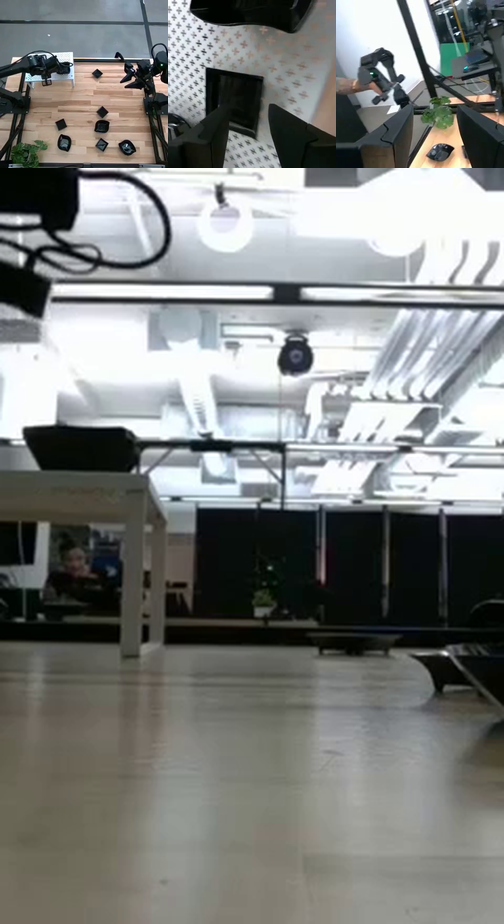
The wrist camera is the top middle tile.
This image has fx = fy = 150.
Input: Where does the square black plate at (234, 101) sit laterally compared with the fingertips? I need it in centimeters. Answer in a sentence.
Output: Measured left/right from the fingertips, the square black plate at (234, 101) sits 1.4 centimeters left.
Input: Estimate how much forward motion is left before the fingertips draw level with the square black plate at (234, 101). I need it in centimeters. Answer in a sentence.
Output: The square black plate at (234, 101) lies ahead of the gripper tips, along the gripper axis, by 4.9 centimeters.
